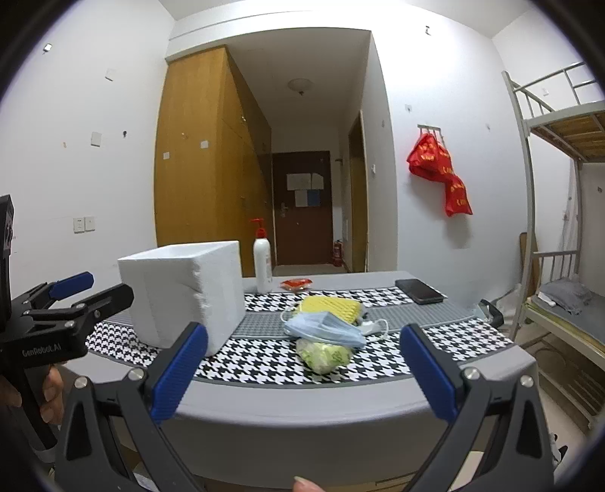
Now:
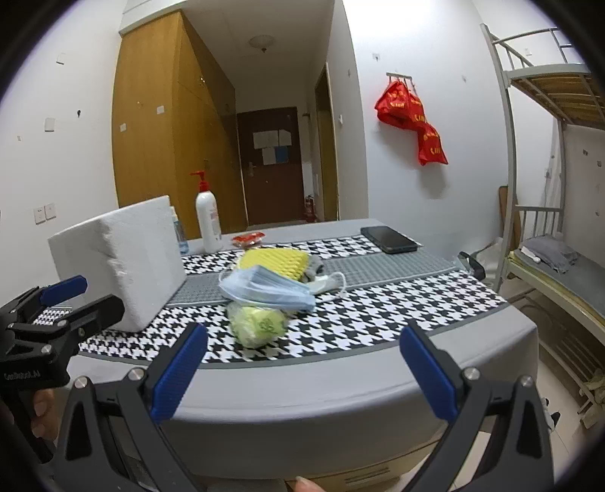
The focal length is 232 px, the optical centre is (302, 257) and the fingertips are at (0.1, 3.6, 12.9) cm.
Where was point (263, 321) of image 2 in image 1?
[335, 353]
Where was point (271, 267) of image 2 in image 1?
[331, 312]
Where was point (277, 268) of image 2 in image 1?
[336, 314]
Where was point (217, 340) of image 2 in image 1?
[288, 367]
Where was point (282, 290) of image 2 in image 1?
[343, 331]
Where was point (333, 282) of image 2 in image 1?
[378, 327]
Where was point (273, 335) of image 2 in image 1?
[337, 365]
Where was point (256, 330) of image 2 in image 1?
[328, 360]
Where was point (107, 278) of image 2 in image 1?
[190, 308]
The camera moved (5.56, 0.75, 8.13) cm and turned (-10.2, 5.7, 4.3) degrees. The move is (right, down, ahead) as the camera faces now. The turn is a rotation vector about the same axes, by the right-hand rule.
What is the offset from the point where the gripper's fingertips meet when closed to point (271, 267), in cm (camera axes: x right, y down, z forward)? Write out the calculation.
In image 1: (331, 312)
Lens distortion: small
Corrected for the turn = (331, 312) rotated by (10.2, -5.7, -4.3) degrees = (310, 268)
Shift in x = 310 - 271 = 39 px
Pixels from centre = 310 - 302 = 8 px
Depth = (focal length * move right - pixels from centre * move ahead) / shift = (232 * 5.56 - 8 * 8.13) / 39 = (1289.92 - 65.04) / 39 = 1224.88 / 39 = 31.4 cm
Right of the camera = (x - centre x) * depth / focal length = (271 - 302) * 31.4 / 232 = -4.2 cm
Down from the camera = (y - centre y) * depth / focal length = (267 - 257) * 31.4 / 232 = 1.4 cm
Offset = (right, down, depth) - fingertips = (-4.2, 1.4, 31.4) - (0.1, 3.6, 12.9) = (-4.3, -2.2, 18.5) cm
Would closing now pinch that exact spot? no
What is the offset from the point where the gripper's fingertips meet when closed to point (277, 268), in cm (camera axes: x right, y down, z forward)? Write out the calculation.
In image 1: (336, 314)
Lens distortion: small
Corrected for the turn = (336, 314) rotated by (10.2, -5.7, -4.3) degrees = (315, 270)
Shift in x = 315 - 277 = 38 px
Pixels from centre = 315 - 302 = 13 px
Depth = (focal length * move right - pixels from centre * move ahead) / shift = (232 * 5.56 - 13 * 8.13) / 38 = (1289.92 - 105.69) / 38 = 1184.23 / 38 = 31.2 cm
Right of the camera = (x - centre x) * depth / focal length = (277 - 302) * 31.2 / 232 = -3.4 cm
Down from the camera = (y - centre y) * depth / focal length = (268 - 257) * 31.2 / 232 = 1.5 cm
Offset = (right, down, depth) - fingertips = (-3.4, 1.5, 31.2) - (0.1, 3.6, 12.9) = (-3.5, -2.1, 18.3) cm
Would closing now pinch that exact spot? no
